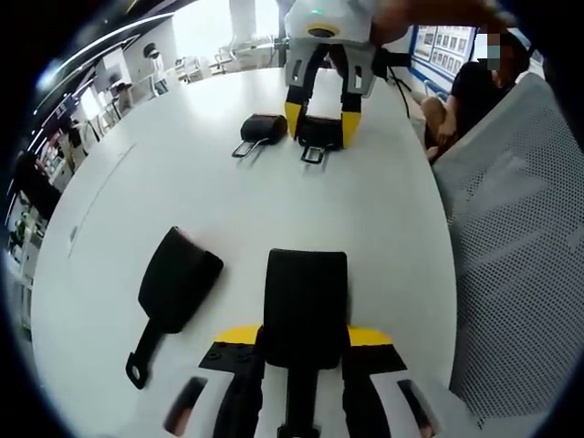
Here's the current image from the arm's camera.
How distant is point (245,393) from point (367,326), in cm?
11.0 cm
Estimate the distance from the camera to point (360,209). [cm]
18.0 cm
For my depth test, please say which of point (274,104) and point (161,367) is the farther object.
point (274,104)
Find which of point (245,393) and point (411,144) lies farther from the camera.
point (411,144)
